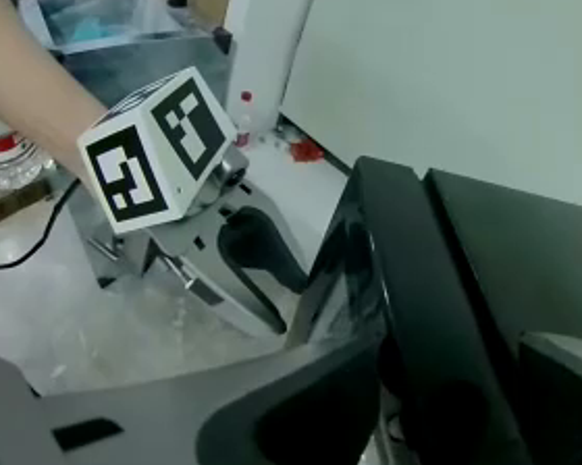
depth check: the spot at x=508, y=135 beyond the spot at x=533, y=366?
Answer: yes
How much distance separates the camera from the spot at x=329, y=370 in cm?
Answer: 9.0 cm
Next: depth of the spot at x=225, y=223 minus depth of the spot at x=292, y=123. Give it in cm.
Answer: -105.1 cm
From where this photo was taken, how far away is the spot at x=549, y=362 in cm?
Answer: 7.0 cm
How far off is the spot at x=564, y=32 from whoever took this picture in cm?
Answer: 42.4 cm
